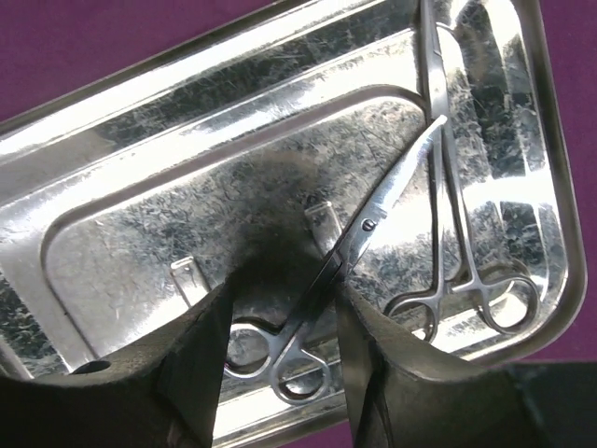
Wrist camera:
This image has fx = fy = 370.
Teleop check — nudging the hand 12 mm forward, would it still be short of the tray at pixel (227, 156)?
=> yep
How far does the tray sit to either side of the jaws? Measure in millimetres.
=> 20 mm left
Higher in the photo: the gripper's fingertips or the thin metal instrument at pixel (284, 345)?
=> the gripper's fingertips
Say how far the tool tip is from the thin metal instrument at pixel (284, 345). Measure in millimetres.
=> 28 mm
